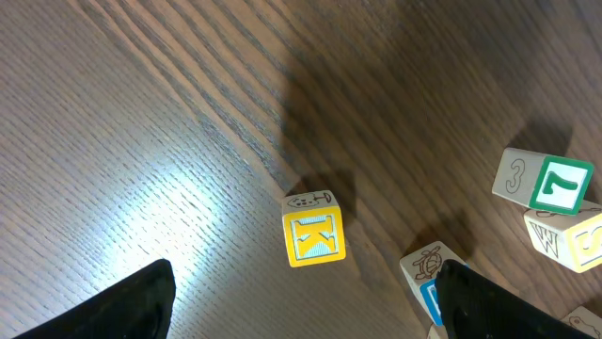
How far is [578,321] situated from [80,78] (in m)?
0.345

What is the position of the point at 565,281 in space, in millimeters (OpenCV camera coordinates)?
(181, 76, 208)

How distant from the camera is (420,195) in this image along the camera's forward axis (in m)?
0.188

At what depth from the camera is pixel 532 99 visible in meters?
0.180

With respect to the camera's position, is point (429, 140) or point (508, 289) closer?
point (429, 140)

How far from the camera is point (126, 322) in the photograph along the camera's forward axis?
7.1cm

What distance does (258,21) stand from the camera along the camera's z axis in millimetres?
160

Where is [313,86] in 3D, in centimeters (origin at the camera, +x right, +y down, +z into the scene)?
(0.6, -4.6, 16.9)

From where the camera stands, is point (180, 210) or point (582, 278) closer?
point (180, 210)

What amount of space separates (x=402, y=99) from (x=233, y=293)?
15.6 cm

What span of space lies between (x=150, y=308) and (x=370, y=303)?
155 millimetres

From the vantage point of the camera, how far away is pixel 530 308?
64 millimetres

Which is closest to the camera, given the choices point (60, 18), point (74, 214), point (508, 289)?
point (60, 18)

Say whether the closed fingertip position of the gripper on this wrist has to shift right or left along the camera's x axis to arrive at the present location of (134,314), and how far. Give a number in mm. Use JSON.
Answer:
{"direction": "left", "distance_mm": 41}

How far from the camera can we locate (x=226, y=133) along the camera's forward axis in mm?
171

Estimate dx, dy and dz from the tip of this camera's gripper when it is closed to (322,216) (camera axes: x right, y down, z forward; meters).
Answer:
(0.010, -0.011, 0.059)

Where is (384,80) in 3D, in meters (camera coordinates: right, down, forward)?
(0.045, -0.050, 0.171)

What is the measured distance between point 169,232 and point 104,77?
92mm

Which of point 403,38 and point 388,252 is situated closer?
point 403,38

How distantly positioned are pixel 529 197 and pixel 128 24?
0.755ft

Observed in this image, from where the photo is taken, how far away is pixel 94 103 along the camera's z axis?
0.536ft

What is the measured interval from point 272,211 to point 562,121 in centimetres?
18.5

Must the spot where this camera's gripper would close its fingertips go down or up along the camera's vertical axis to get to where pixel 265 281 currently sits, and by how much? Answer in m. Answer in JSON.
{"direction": "down", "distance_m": 0.036}

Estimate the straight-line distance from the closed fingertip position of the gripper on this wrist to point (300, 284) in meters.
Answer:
0.107

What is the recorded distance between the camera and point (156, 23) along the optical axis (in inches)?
6.19

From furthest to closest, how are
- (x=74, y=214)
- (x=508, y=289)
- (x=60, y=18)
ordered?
(x=508, y=289) → (x=74, y=214) → (x=60, y=18)

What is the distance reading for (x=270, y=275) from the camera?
19.2 cm
